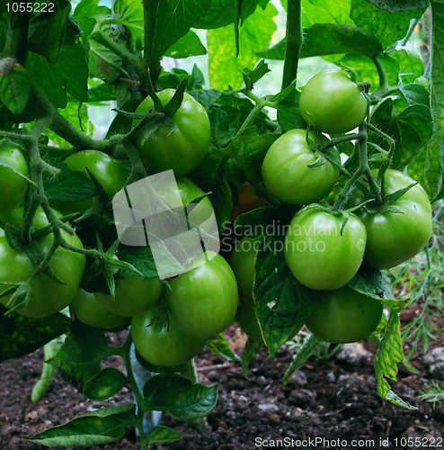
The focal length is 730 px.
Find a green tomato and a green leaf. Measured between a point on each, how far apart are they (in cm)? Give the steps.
Green tomato: at (396, 225), depth ≈ 49.6 cm
Green leaf: at (330, 42), depth ≈ 58.5 cm
Difference in the image plane ≈ 15.0 cm
Depth difference = 58.5 − 49.6 = 8.9 cm
Straight-line distance = √(difference in the image plane² + depth difference²) = √(15.0² + 8.9²) = 17.4 cm
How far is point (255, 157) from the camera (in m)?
0.537
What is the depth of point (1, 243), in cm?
44.5
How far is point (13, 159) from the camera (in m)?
0.427
